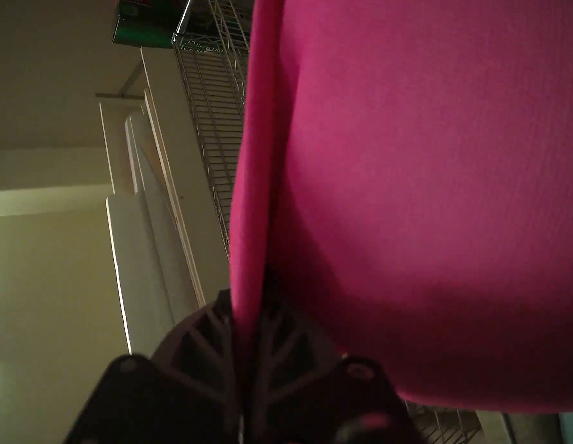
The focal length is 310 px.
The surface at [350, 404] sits 3 inches from the camera.
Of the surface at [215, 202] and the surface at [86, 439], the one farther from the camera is the surface at [215, 202].
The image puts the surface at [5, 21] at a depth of 59 inches.
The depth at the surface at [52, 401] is 50 inches.
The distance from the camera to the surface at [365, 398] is 3 inches.
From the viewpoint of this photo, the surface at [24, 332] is 51 inches away.
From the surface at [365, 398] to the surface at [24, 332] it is 74 inches.
